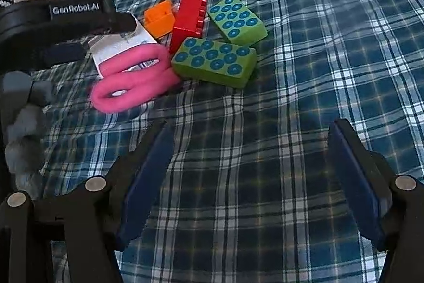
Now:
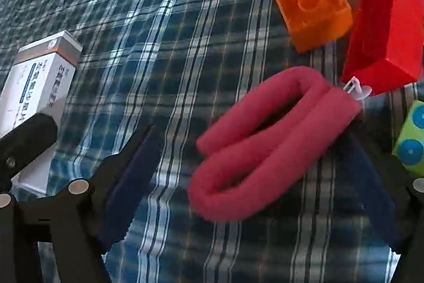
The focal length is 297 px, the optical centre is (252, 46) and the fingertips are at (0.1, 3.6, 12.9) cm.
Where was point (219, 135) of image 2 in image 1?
[109, 69]
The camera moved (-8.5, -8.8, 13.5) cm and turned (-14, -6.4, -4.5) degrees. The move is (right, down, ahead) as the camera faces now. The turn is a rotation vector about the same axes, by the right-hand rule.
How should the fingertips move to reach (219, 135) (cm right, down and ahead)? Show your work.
Match in image 1: (109, 69)
Lens distortion: large, but it has little effect on this depth
Corrected for the turn = (109, 69) rotated by (14, 6.4, 4.5) degrees = (148, -13)
Shift in y = -13 - 135 = -148 px
Pixels from centre = -13 - 46 = -59 px
Depth = (focal length * move down - pixels from centre * move ahead) / shift = (297 * (-8.8) - (-59) * 13.5) / (-148) = (-2613.6 - (-796.5)) / (-148) = -1817.1 / (-148) = 12.3 cm
Right of the camera ~ -1.4 cm
Down from the camera ~ 3.8 cm
Offset = (right, down, depth) - fingertips = (-1.4, 3.8, 12.3) - (0.1, 3.6, 12.9) = (-1.5, 0.2, -0.6) cm
Would the fingertips close on that exact spot? yes
